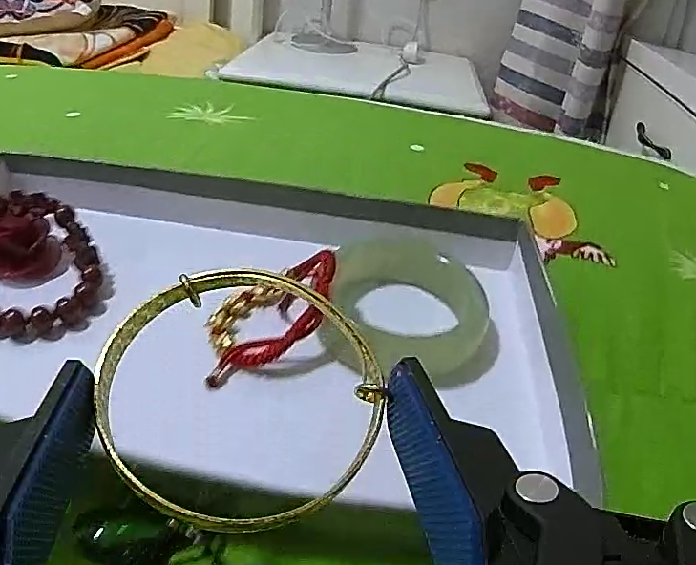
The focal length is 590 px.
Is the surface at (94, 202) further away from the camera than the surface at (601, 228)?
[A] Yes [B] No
[B]
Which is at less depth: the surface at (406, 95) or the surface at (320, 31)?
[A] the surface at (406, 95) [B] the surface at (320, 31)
[A]
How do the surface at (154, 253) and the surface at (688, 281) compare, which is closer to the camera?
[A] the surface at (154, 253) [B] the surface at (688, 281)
[A]
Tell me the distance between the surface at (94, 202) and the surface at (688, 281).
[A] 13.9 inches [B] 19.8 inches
[A]
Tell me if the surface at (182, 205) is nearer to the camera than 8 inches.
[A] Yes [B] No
[B]
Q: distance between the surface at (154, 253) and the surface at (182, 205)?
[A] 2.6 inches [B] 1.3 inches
[B]
